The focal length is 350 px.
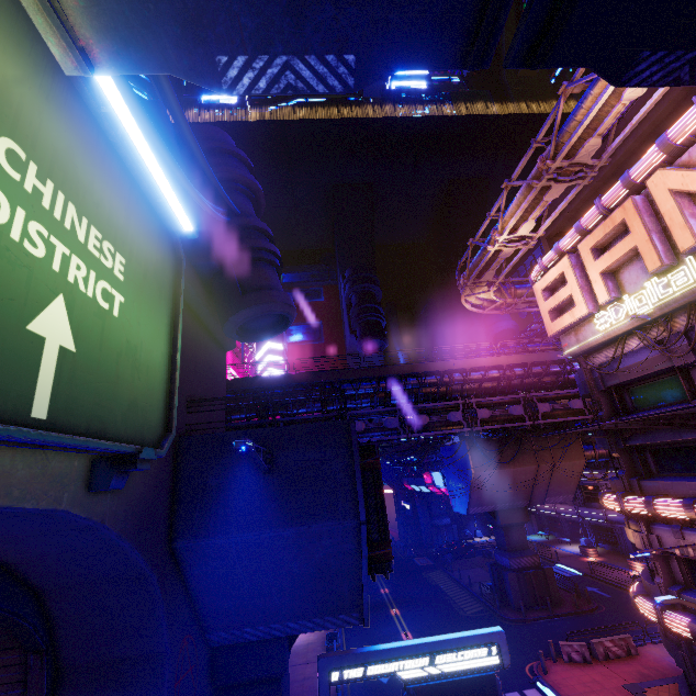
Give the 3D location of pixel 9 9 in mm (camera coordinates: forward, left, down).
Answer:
(4437, 4263, -4261)

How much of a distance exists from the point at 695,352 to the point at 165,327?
19.1 meters

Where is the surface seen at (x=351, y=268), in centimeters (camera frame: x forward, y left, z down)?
(7175, -78, -1620)

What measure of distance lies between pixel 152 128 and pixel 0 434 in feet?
18.0

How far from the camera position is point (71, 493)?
5675mm

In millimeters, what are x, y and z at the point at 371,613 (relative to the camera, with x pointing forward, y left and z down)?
(31897, -2146, 24155)

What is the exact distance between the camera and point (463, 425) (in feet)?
88.7

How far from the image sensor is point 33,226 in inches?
178

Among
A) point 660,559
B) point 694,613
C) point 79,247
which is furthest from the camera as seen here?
point 660,559

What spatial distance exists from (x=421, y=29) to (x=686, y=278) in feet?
51.1

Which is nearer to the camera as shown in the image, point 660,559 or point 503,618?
point 660,559

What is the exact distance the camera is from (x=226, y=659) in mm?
11065

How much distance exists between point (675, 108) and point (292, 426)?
73.7ft

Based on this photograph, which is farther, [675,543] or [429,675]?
[675,543]

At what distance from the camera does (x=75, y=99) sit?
5600 millimetres

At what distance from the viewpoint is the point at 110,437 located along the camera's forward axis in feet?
18.9

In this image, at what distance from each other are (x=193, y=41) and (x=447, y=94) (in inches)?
3686

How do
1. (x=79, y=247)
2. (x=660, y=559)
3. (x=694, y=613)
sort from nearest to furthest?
(x=79, y=247) → (x=694, y=613) → (x=660, y=559)

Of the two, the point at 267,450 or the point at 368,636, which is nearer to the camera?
the point at 267,450

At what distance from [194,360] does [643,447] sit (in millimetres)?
20963

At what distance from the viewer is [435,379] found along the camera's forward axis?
2727cm

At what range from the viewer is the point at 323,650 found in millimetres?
25607

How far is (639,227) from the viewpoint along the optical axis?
1420cm
